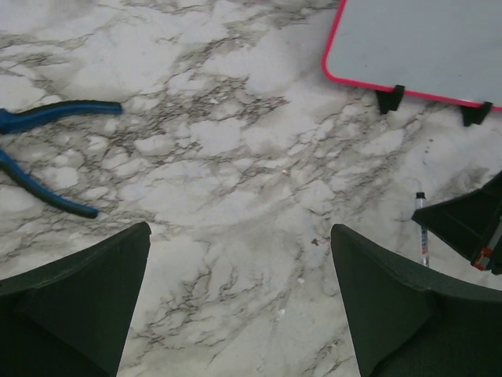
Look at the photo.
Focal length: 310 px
What's the depth to the whiteboard near (438, 49)?
[a] 0.106 m [b] 0.359 m [c] 0.239 m [d] 0.159 m
[b] 0.359 m
Left or right of the claw is the whiteboard near (438, 49)?
[a] left [b] right
[b] right
how far is the hand from the black clip near (389, 100) at the finger tips
[a] 0.525 m [b] 0.325 m
[b] 0.325 m
